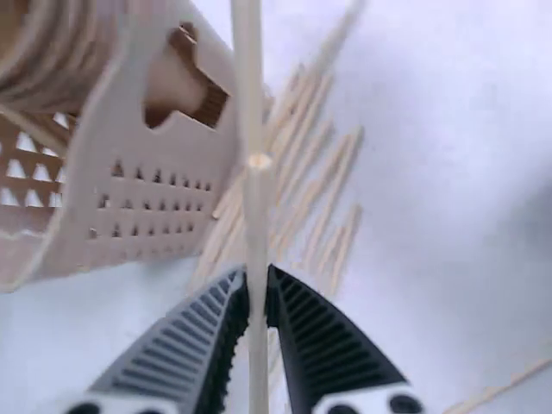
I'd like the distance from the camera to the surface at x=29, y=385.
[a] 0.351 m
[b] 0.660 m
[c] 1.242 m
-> a
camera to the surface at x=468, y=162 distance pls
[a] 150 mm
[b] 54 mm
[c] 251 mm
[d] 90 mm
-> c
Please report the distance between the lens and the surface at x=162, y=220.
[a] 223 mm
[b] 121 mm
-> a
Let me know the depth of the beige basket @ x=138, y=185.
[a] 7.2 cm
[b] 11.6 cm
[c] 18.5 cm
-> c
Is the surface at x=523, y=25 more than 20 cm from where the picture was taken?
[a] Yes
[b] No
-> a
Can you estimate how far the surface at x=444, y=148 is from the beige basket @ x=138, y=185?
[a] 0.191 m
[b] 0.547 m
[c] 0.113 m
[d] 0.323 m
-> a
